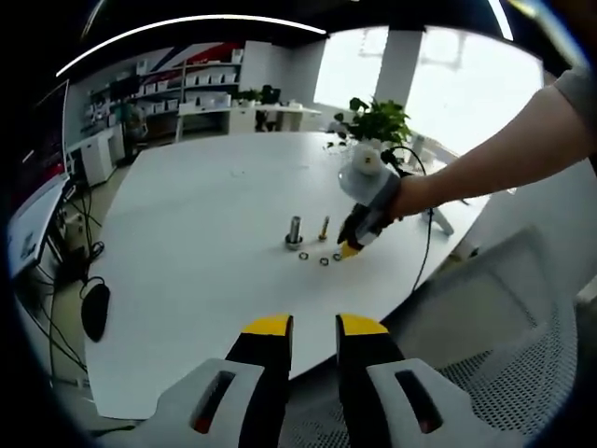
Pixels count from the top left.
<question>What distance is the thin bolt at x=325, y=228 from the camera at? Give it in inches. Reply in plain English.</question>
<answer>The thin bolt at x=325, y=228 appears at a camera distance of 16.3 in.</answer>
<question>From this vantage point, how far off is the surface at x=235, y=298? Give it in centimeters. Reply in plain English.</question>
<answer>The surface at x=235, y=298 sits 28.1 cm from the camera.</answer>
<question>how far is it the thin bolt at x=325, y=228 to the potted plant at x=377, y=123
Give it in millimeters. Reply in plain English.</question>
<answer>The distance separating the thin bolt at x=325, y=228 and the potted plant at x=377, y=123 is roughly 758 mm.</answer>
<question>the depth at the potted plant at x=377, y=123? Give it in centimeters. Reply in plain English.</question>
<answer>The potted plant at x=377, y=123 is at a depth of 86.3 cm.</answer>
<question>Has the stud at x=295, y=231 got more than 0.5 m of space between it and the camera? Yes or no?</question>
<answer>No.</answer>
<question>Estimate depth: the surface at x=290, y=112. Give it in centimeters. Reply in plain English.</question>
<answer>Looking through the camera, the surface at x=290, y=112 is about 316.5 cm away.</answer>
